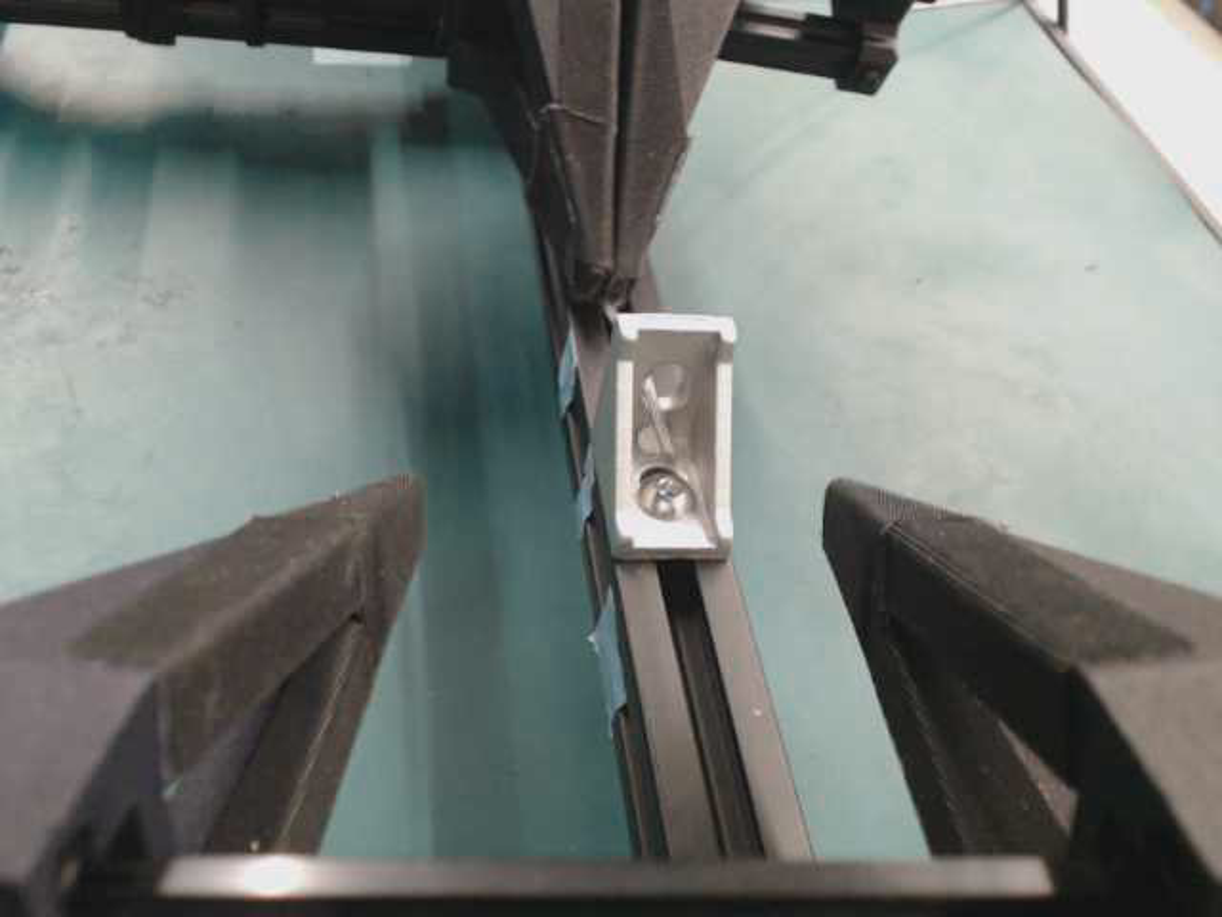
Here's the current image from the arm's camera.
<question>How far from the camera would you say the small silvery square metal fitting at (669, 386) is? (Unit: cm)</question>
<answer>Approximately 19.9 cm</answer>
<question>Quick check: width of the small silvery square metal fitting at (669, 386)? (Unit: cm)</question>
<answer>Approximately 2.2 cm</answer>
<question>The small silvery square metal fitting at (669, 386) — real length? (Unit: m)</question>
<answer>Approximately 0.038 m</answer>
